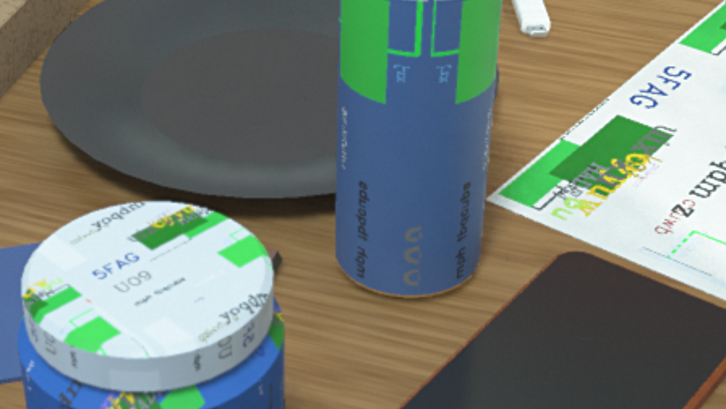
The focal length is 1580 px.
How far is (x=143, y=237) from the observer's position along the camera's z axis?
420mm

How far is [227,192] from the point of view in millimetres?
592

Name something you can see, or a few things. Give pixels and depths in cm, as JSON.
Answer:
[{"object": "plug", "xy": [529, 8], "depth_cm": 73.3}, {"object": "phone", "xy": [580, 391], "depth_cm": 51.7}, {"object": "plate", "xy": [208, 80], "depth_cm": 68.1}, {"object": "can", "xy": [415, 91], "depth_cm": 51.3}]

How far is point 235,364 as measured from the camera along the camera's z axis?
1.306 ft

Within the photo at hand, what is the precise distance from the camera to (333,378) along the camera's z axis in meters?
0.53
